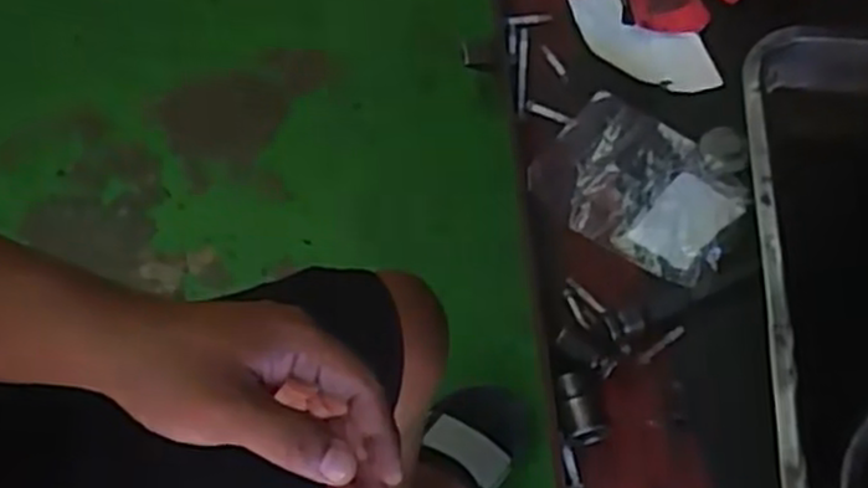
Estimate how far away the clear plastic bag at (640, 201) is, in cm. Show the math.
Edge pixels: (554, 138), (734, 235)
Actual size ~ 14.4 cm
Size in the image = sqrt((734 - 554)**2 + (235 - 138)**2) = 204 px
Focal length ~ 890 px
Distance from the camera = focal length * actual size / size in the image = 890 * 14.4 / 204 = 62.8 cm
